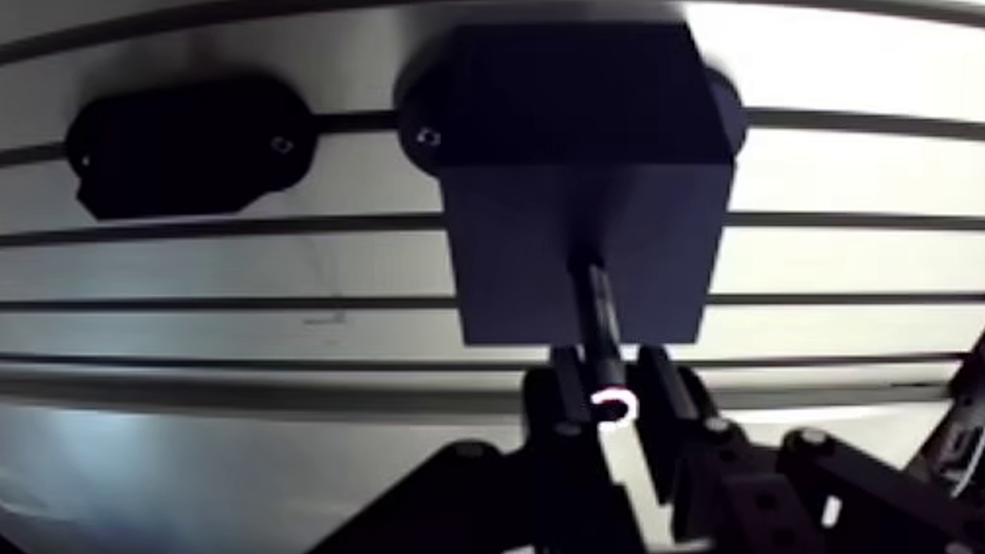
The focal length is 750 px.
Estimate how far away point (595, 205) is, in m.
0.19
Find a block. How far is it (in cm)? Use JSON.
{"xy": [580, 162], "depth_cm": 18.0}
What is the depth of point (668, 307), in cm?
21.8
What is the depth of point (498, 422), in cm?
38.7
